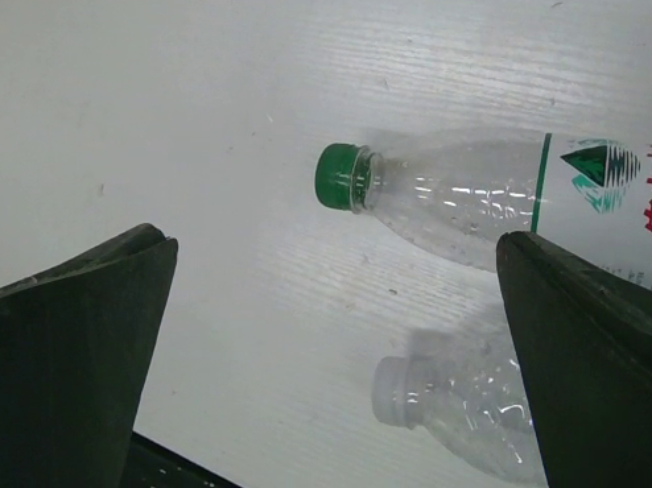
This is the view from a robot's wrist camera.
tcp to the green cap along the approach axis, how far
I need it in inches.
3.5 inches

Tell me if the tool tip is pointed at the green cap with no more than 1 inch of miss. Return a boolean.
false

